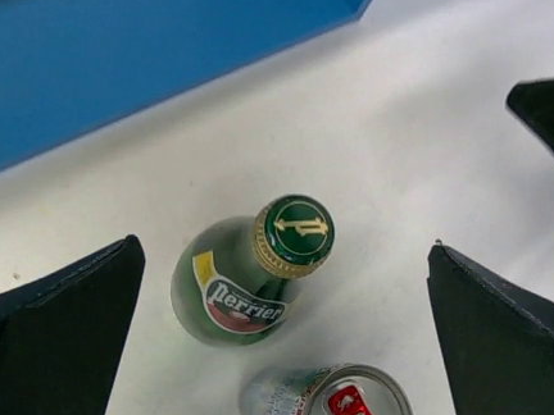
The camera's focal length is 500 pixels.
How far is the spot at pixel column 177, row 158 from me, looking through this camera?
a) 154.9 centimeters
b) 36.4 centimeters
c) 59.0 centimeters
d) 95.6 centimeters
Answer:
b
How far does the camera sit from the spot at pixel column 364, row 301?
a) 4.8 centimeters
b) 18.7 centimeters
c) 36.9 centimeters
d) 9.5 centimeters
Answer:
c
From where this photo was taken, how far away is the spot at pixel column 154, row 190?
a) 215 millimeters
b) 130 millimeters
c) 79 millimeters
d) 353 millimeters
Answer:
d
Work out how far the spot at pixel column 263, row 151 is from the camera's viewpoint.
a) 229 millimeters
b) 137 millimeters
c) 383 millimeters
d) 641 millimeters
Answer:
c
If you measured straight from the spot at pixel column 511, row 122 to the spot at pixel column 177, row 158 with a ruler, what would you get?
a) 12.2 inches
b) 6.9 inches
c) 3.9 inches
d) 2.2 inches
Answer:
a
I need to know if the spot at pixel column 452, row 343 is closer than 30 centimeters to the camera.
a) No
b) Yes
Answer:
b
